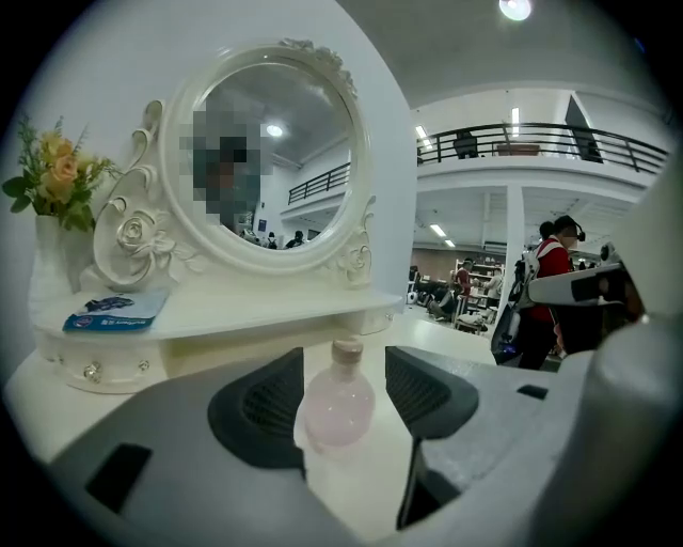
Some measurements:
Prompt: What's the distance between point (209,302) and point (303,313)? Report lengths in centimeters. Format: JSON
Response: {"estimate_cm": 15.4}

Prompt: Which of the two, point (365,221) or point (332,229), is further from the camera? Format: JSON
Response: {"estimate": "point (365,221)"}

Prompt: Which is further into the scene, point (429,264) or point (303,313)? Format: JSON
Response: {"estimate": "point (429,264)"}

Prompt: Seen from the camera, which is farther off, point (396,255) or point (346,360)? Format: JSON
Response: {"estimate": "point (396,255)"}

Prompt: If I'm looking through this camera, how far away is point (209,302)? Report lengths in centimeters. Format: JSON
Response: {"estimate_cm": 20.8}

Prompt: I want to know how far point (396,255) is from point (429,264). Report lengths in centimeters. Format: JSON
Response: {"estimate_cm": 483.9}

